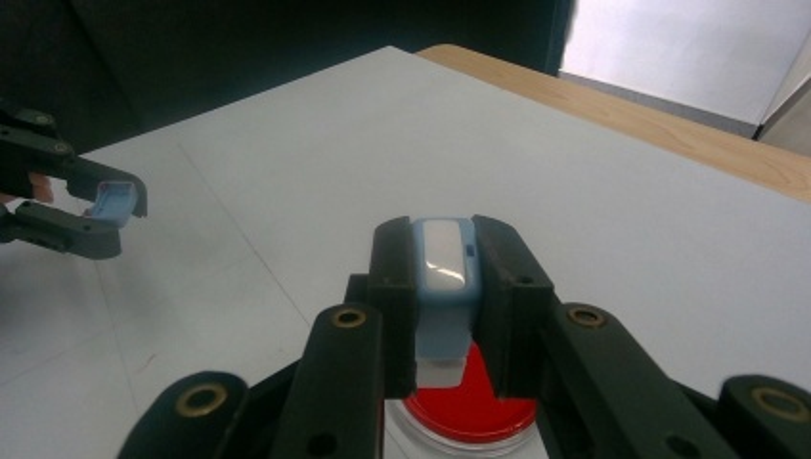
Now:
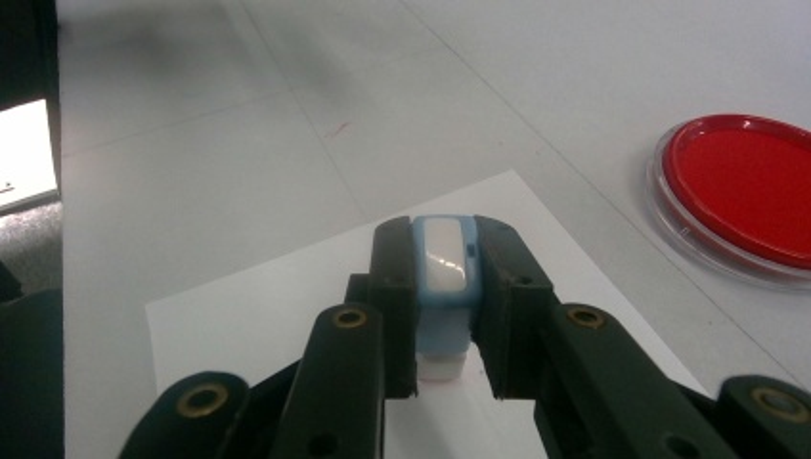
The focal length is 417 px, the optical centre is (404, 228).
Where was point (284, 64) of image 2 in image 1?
[112, 301]
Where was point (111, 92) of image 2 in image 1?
out of view
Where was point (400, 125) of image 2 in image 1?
[200, 348]
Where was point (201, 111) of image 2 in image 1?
[25, 370]
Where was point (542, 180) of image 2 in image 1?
hidden
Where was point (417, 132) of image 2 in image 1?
[213, 354]
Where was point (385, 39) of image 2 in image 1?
[205, 256]
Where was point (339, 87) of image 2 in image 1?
[155, 317]
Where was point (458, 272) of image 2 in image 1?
moved
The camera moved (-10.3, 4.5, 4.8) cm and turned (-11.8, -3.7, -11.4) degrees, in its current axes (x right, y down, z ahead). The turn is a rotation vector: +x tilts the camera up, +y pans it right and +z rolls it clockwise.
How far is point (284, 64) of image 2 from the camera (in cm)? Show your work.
Same point in image 1: (112, 301)
Lens distortion: small
Corrected for the turn = (112, 301) rotated by (11.8, 3.7, 11.4) degrees = (151, 160)
Parallax in x = 151 - 284 = -133 px
Pixels from centre = 151 - 404 = -253 px
Depth = (focal length * move right - pixels from centre * move ahead) / parallax = (417 * (-10.3) - (-253) * 4.8) / (-133) = (-4295.1 - (-1214.4)) / (-133) = -3080.7 / (-133) = 23.2 cm
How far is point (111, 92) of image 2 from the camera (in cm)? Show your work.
Same point in image 1: out of view, so can't triangulate
Depth by eye ~ 21.2 cm
